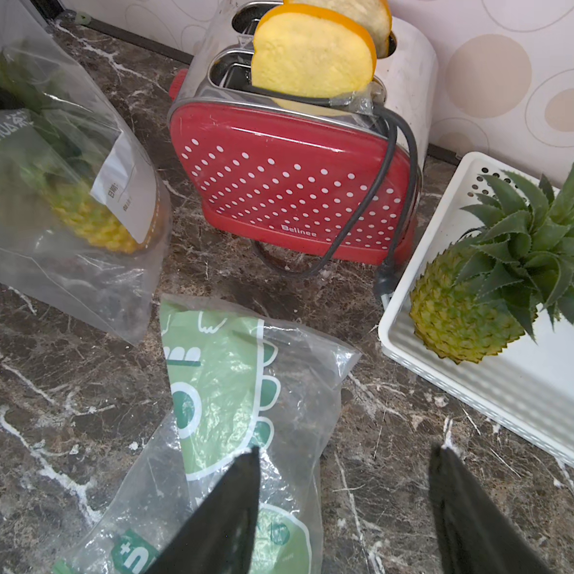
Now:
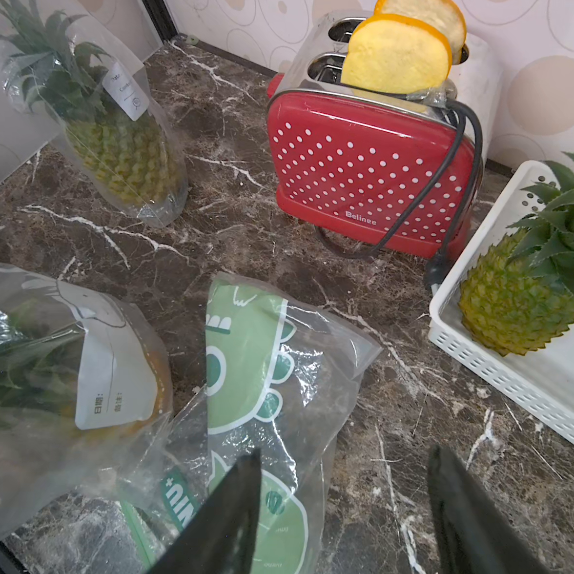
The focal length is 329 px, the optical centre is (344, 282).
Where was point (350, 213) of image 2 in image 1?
[286, 227]
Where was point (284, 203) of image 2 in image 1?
[213, 218]
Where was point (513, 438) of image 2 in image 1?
[473, 444]
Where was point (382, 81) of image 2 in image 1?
[299, 83]
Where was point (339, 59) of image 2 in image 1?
[247, 57]
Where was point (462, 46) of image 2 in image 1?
[389, 34]
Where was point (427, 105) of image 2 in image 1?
[353, 112]
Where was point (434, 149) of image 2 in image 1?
[365, 162]
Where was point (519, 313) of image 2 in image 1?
[469, 331]
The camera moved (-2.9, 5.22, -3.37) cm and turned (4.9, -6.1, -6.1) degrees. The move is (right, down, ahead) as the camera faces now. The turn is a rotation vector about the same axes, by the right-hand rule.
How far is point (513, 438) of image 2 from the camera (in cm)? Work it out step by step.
Match in image 1: (473, 444)
Lens distortion: small, but non-square pixels can throw off triangulation
Estimated depth ≈ 37.1 cm
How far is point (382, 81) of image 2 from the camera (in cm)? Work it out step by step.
Match in image 1: (299, 83)
Lens distortion: small, but non-square pixels can throw off triangulation
Estimated depth ≈ 32.9 cm
